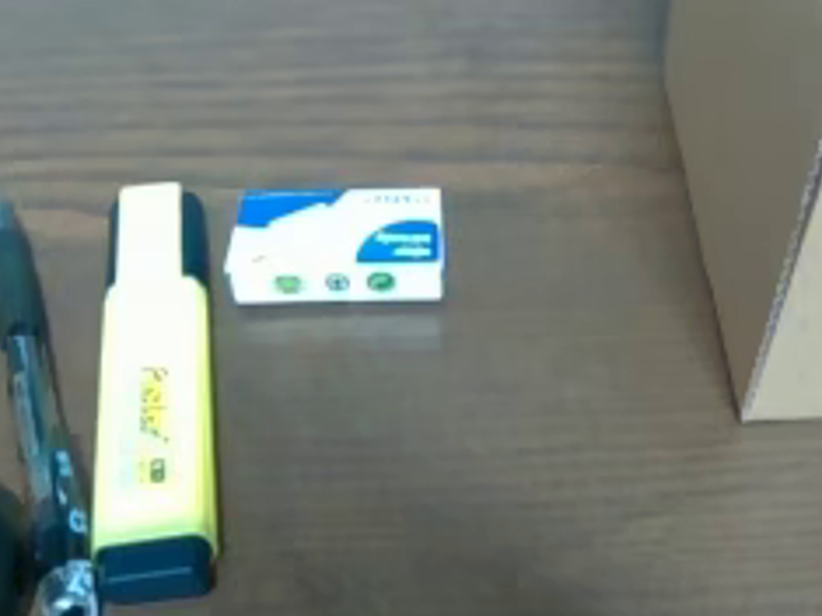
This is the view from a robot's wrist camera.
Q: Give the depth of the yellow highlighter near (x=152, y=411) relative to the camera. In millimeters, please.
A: Roughly 249 millimeters
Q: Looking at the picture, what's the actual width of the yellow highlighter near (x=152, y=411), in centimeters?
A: Roughly 2.5 centimeters
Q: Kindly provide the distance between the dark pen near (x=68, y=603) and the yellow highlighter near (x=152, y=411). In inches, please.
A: Roughly 1.8 inches
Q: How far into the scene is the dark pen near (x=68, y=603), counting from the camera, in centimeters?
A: Roughly 22.5 centimeters
